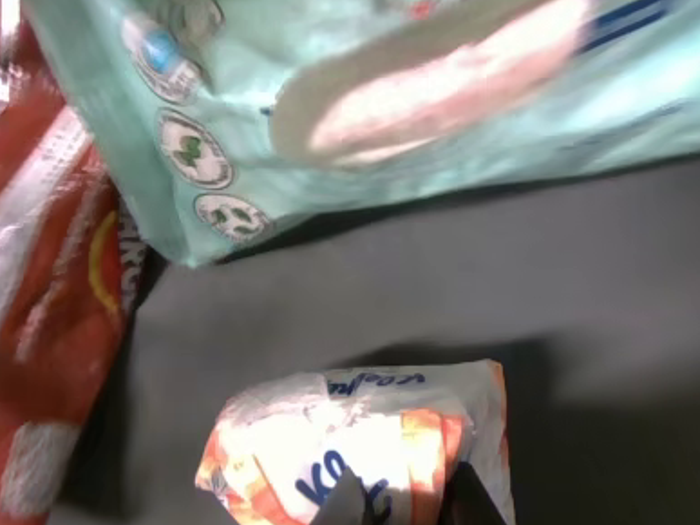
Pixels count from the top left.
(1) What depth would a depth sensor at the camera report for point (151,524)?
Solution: 14 cm
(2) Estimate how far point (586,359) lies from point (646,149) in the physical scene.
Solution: 5 cm
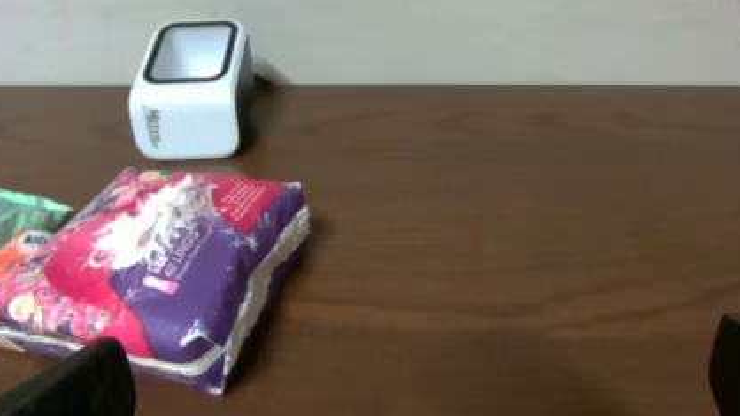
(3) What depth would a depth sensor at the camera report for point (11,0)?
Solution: 60 cm
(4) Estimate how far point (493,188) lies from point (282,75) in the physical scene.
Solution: 28 cm
